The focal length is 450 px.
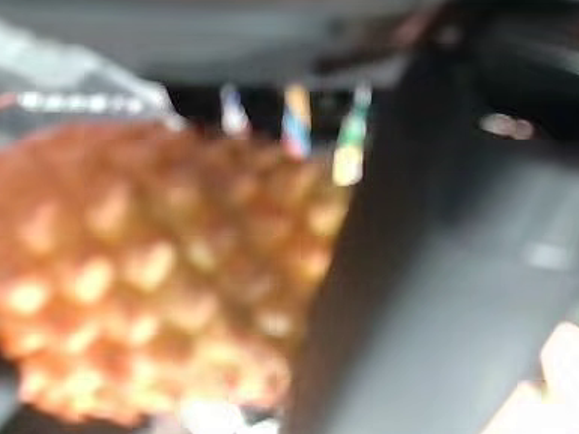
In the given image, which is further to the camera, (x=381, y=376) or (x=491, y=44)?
(x=381, y=376)

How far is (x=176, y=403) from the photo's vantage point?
0.161 metres

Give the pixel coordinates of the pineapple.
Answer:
(119, 263)

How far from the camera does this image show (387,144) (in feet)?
0.211

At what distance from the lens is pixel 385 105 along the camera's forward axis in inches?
2.59

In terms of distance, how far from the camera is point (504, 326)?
0.063 m

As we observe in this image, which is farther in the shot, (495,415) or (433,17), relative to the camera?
(495,415)

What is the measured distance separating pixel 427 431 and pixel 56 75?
0.642 m

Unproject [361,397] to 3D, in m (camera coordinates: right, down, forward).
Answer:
(0.013, 0.032, 0.080)

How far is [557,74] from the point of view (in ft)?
0.176

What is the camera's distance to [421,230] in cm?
5.8

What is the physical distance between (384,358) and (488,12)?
0.051 m

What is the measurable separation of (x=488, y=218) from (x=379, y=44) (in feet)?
0.093

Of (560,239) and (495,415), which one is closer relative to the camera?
(560,239)

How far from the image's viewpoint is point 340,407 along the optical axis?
8.5cm

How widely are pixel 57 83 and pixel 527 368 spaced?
26.05 inches

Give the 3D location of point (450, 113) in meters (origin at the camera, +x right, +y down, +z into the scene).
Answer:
(0.019, -0.012, 0.053)

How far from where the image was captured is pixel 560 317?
62mm
